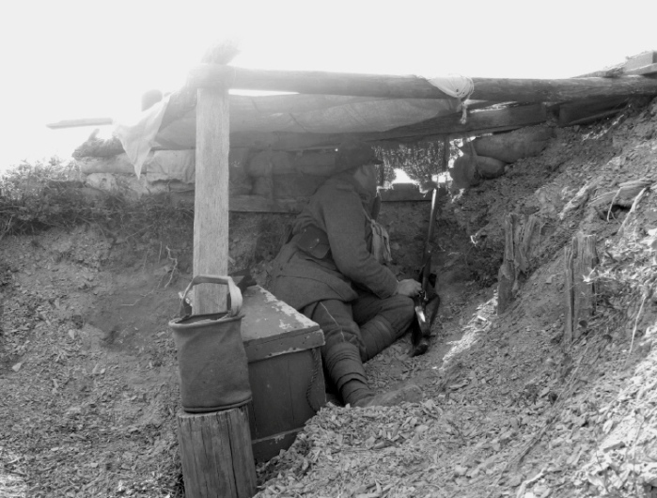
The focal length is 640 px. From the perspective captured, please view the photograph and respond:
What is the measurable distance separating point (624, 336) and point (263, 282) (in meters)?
3.85

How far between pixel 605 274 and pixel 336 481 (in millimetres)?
1650

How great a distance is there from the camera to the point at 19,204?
6.00 meters

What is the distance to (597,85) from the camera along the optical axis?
5.04 metres

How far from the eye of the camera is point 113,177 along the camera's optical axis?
254 inches

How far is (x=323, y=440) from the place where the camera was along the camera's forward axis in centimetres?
362

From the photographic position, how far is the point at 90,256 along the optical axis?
20.0 ft

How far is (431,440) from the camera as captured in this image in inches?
124

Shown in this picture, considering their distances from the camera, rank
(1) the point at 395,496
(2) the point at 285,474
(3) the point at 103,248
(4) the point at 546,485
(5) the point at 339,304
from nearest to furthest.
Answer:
(4) the point at 546,485 < (1) the point at 395,496 < (2) the point at 285,474 < (5) the point at 339,304 < (3) the point at 103,248

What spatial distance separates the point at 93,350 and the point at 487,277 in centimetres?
341

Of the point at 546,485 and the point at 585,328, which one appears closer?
the point at 546,485

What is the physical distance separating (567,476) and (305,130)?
11.9 feet

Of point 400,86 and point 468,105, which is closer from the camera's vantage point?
point 400,86

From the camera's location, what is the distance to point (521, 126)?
587 centimetres

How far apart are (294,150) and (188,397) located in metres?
3.14

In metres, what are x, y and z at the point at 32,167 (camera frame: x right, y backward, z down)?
(-2.92, -6.27, -0.80)

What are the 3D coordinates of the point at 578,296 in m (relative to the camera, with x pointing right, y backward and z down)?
(1.27, -3.23, 0.24)

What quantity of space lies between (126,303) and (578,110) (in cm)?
443

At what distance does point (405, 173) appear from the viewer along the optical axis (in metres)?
6.43

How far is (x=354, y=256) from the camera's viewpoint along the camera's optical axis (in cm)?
511

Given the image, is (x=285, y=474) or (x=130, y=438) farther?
(x=130, y=438)

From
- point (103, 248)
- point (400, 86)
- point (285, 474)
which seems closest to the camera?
point (285, 474)

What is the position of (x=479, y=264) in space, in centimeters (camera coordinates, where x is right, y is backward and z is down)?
(131, -552, 13)
